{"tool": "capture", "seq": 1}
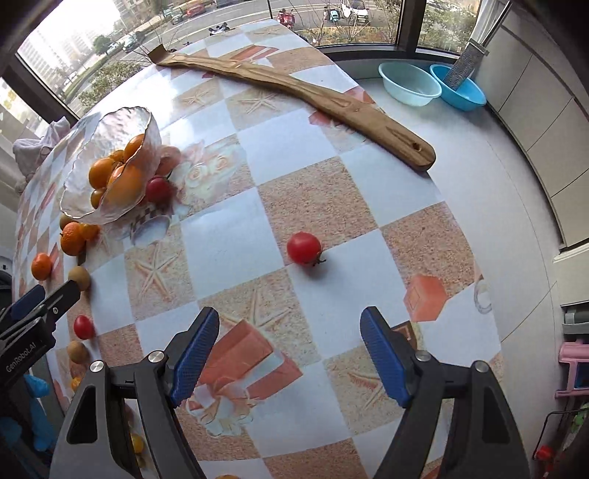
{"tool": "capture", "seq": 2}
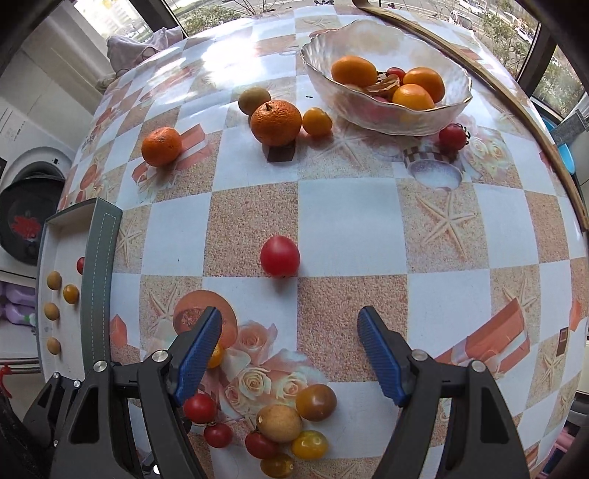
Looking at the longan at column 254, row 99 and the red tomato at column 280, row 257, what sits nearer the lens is the red tomato.
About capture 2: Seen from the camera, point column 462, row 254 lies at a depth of 114 mm.
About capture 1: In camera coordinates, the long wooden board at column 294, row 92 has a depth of 170 mm.
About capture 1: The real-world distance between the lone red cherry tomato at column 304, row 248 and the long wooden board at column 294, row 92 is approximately 150 mm.
